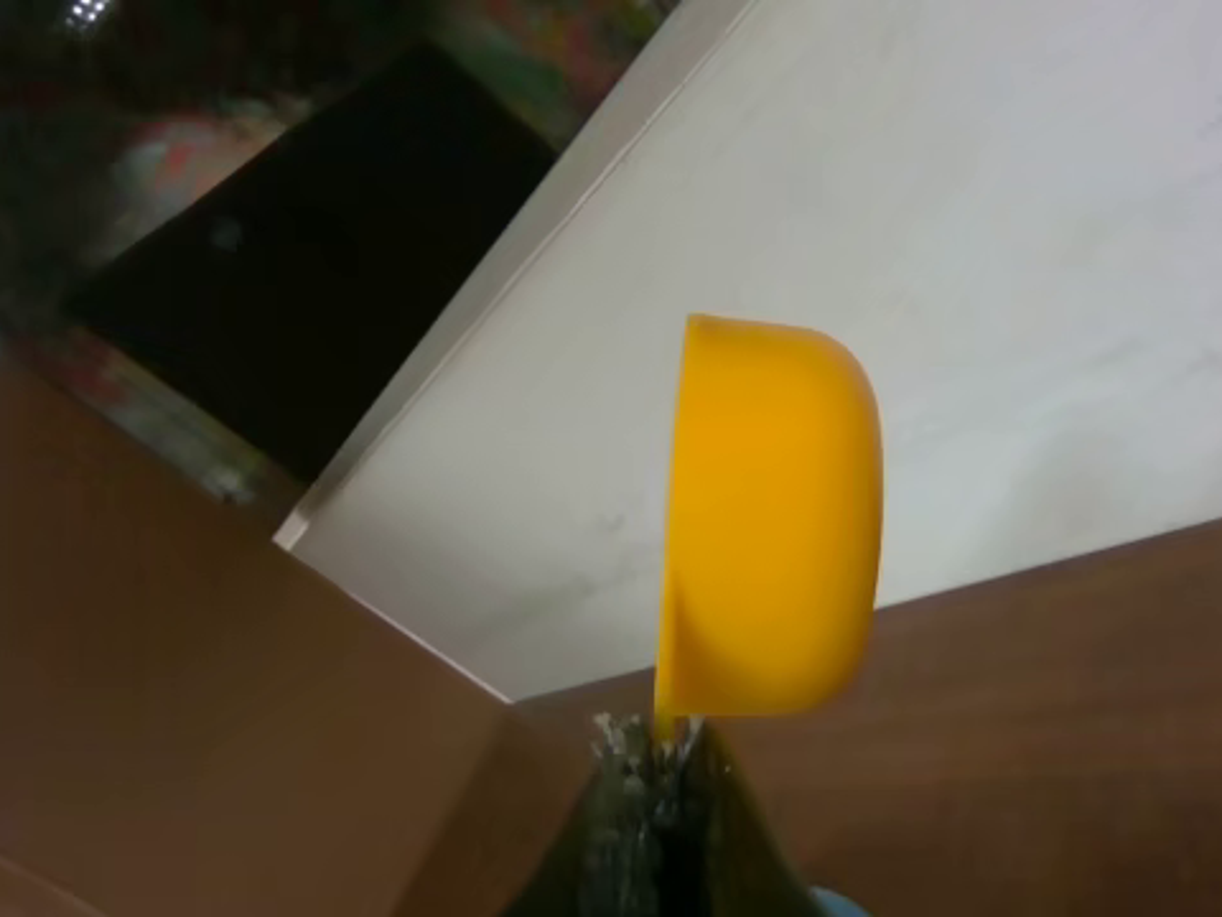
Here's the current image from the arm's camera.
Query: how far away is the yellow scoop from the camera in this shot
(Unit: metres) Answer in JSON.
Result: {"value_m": 0.097}
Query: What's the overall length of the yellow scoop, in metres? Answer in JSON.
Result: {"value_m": 0.050}
